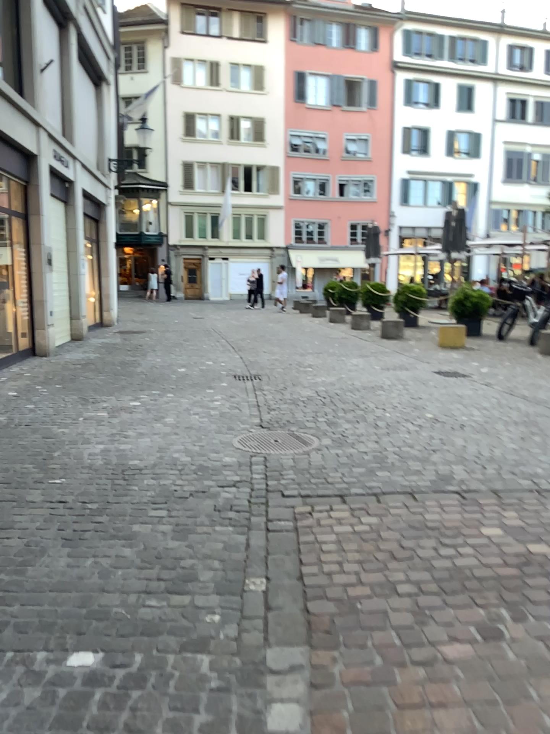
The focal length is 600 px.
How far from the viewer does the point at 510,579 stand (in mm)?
2533

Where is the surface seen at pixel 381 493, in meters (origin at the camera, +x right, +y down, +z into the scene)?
(0.64, 0.81, 3.61)

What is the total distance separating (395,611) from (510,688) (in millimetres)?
534

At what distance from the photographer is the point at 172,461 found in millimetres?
4254

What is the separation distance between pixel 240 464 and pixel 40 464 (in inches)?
54.1

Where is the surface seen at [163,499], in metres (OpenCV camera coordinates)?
(-0.65, 0.82, 3.54)

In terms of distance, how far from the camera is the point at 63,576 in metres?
2.59

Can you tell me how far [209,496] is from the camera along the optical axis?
360 centimetres

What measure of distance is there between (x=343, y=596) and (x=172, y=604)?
0.69 meters

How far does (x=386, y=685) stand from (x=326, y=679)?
0.62 feet

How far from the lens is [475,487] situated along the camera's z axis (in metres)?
3.67

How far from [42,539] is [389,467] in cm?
225

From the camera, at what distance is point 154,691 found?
186 centimetres

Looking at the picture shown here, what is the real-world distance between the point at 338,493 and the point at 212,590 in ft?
4.33

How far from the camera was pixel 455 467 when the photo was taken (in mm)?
4070

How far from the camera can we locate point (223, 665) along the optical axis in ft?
6.58

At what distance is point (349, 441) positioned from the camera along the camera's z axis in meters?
4.73

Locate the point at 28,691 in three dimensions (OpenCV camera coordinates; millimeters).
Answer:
(-746, 1010, 1827)
